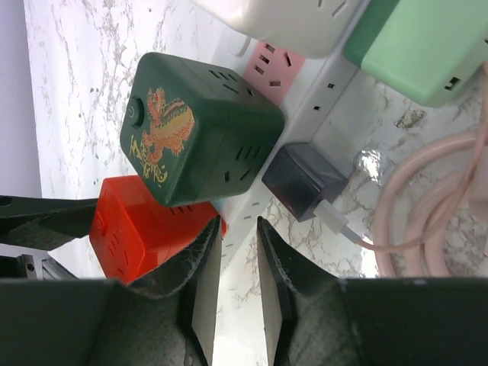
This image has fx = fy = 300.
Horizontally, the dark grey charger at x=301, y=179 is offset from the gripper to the right.
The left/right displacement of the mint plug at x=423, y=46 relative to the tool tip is 7.1 centimetres right.
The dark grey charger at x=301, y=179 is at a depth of 15.3 centimetres.
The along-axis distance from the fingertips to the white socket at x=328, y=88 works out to 5.5 centimetres.
